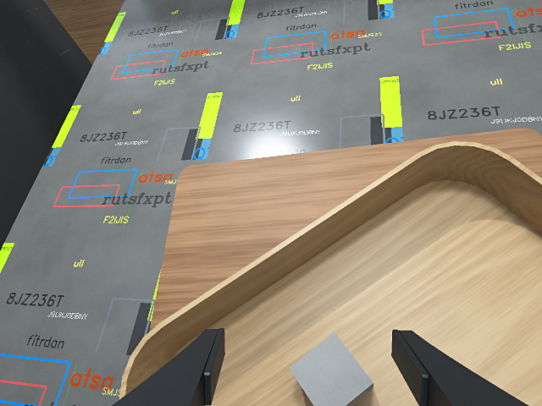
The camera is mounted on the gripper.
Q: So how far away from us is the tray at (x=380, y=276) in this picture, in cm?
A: ~25.1cm
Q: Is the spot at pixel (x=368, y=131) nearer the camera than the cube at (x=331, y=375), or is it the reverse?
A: the cube at (x=331, y=375)
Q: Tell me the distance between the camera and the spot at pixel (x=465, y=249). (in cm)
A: ~24.8cm
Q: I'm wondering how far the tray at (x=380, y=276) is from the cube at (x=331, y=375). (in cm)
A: ~7.8cm
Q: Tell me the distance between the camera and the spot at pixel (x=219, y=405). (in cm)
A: ~23.3cm
